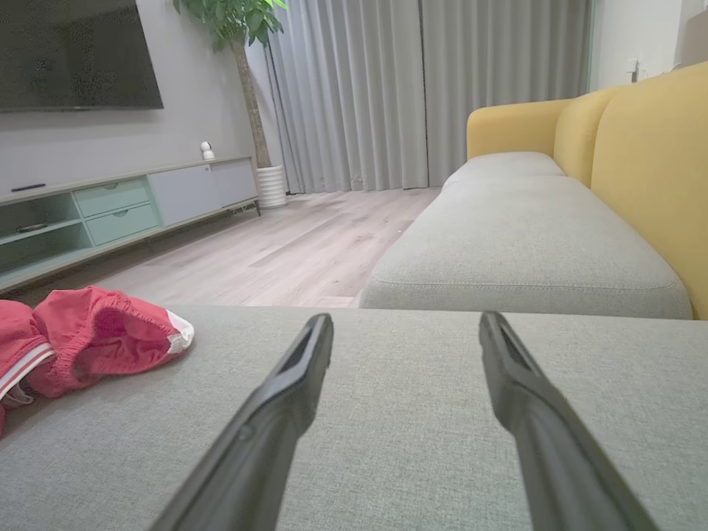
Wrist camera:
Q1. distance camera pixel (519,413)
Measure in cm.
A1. Approx. 7 centimetres

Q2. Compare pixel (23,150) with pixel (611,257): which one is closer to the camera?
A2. Pixel (611,257)

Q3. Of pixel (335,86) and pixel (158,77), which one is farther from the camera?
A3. Pixel (335,86)

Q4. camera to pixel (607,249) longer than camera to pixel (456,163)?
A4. No

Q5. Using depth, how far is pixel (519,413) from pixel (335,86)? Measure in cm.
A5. Approx. 411 centimetres

